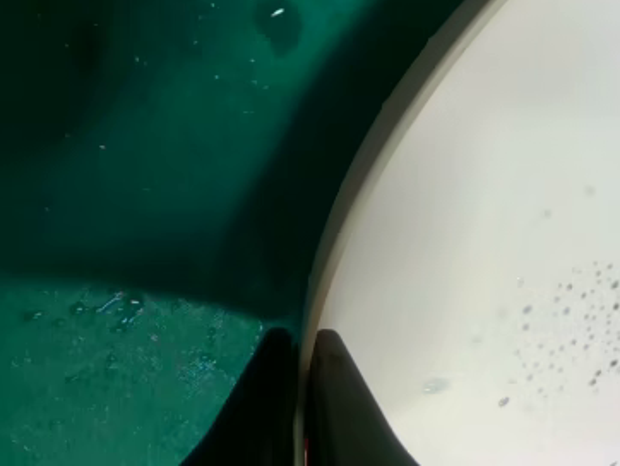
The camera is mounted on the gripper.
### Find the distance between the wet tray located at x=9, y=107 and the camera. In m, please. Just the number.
0.078

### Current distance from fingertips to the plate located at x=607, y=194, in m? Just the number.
0.078

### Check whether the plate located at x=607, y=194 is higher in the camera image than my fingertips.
yes

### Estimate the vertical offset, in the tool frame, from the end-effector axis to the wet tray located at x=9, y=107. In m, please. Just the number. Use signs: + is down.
-0.045

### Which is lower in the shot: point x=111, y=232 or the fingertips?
the fingertips

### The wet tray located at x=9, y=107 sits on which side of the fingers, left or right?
left

